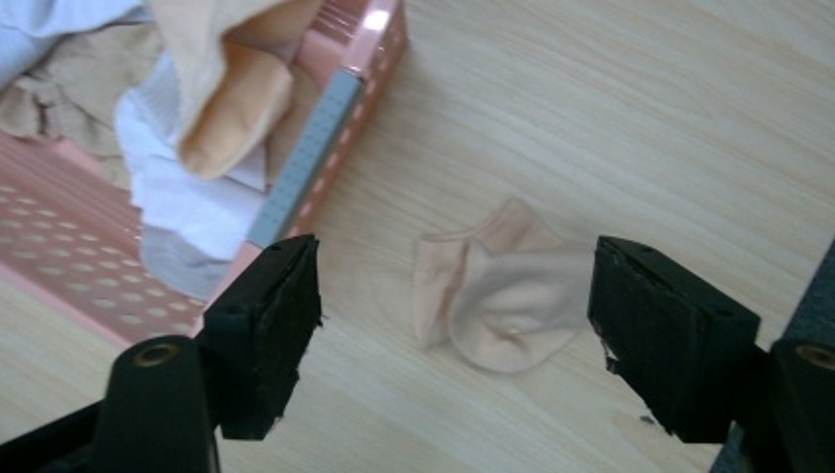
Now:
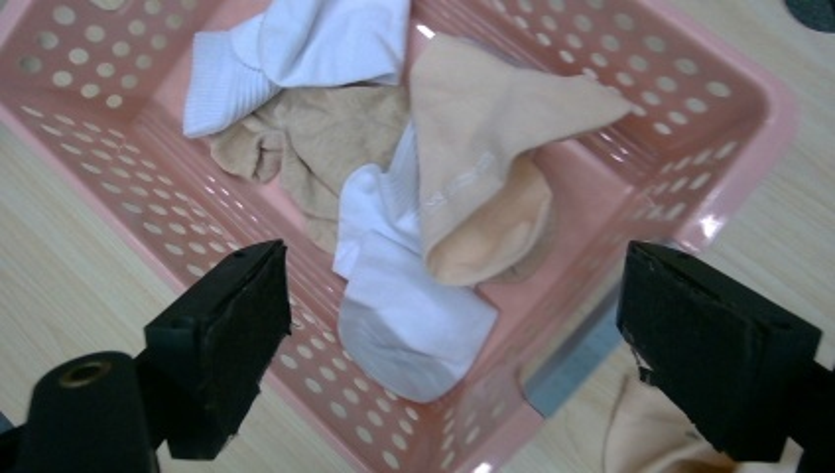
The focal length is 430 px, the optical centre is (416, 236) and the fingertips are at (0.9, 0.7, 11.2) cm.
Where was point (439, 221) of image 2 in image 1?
[188, 118]
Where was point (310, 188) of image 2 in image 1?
[92, 130]
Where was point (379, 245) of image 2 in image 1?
[161, 167]
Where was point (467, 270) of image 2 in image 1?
[225, 160]
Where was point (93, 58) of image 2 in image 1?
out of view
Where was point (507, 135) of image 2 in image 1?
[217, 21]
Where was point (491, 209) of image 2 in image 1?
[242, 102]
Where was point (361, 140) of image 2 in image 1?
[127, 75]
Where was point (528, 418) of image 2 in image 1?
[247, 252]
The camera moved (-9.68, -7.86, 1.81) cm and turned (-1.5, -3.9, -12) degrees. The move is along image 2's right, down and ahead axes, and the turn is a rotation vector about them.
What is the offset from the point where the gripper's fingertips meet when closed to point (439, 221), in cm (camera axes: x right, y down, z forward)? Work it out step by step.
Same point in image 1: (188, 118)
Lens distortion: small
Corrected for the turn = (188, 118) rotated by (1.5, 3.9, 12) degrees = (252, 69)
Disparity in x = 252 - 439 = -187 px
Pixels from centre = 252 - 416 = -164 px
Depth = (focal length * move right - pixels from centre * move ahead) / disparity = (430 * (-9.68) - (-164) * 1.81) / (-187) = (-4162.4 - (-296.84)) / (-187) = -3865.56 / (-187) = 20.7 cm
Right of the camera = (x - centre x) * depth / focal length = (439 - 416) * 20.7 / 430 = 1.1 cm
Down from the camera = (y - centre y) * depth / focal length = (221 - 236) * 20.7 / 430 = -0.7 cm
Offset = (right, down, depth) - fingertips = (1.1, -0.7, 20.7) - (0.9, 0.7, 11.2) = (0.2, -1.4, 9.5) cm
Would the fingertips close on that exact spot? no
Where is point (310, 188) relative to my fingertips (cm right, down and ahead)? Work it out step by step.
Same point in image 1: (92, 130)
Lens distortion: small
Corrected for the turn = (92, 130) rotated by (1.5, 3.9, 12) degrees = (162, 63)
Disparity in x = 162 - 310 = -148 px
Pixels from centre = 162 - 416 = -254 px
Depth = (focal length * move right - pixels from centre * move ahead) / disparity = (430 * (-9.68) - (-254) * 1.81) / (-148) = (-4162.4 - (-459.74)) / (-148) = -3702.66 / (-148) = 25.0 cm
Right of the camera = (x - centre x) * depth / focal length = (310 - 416) * 25.0 / 430 = -6.2 cm
Down from the camera = (y - centre y) * depth / focal length = (188 - 236) * 25.0 / 430 = -2.8 cm
Offset = (right, down, depth) - fingertips = (-6.2, -2.8, 25.0) - (0.9, 0.7, 11.2) = (-7.1, -3.5, 13.8) cm
Would the fingertips close on that exact spot? no
